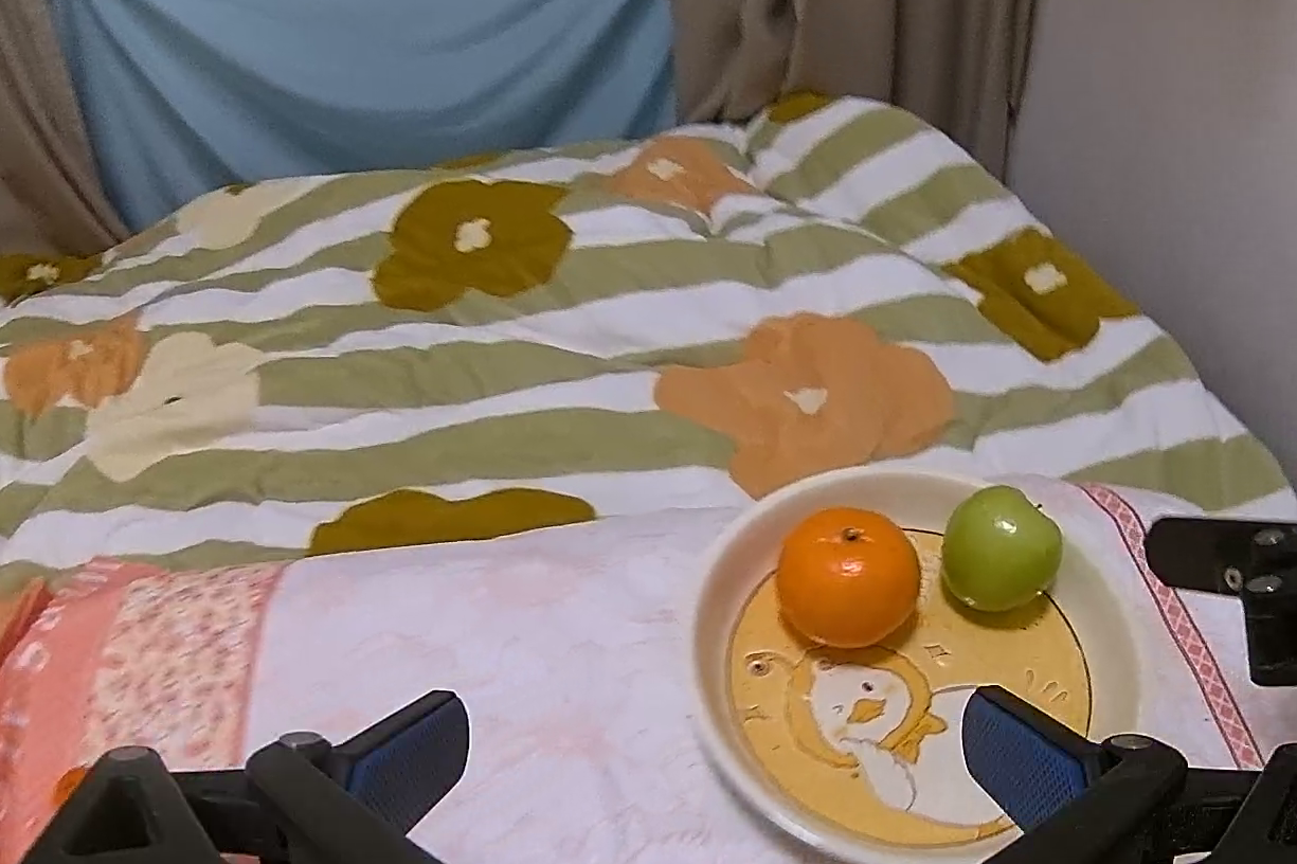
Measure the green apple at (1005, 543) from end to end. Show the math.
Real size ~ 5.3 cm
Endpoints: (956, 597), (1038, 508)
Apparent size = sqrt((1038 - 956)**2 + (597 - 508)**2) = 121 px
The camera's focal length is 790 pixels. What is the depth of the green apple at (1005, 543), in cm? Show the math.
Distance from the camera = focal length * real size / apparent size = 790 * 5.3 / 121 = 34.6 cm
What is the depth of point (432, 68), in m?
1.197
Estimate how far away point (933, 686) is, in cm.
32.5
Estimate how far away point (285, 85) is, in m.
1.129
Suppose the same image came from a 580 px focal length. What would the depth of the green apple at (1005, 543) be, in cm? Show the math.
Distance from the camera = focal length * real size / apparent size = 580 * 5.3 / 121 = 25.4 cm
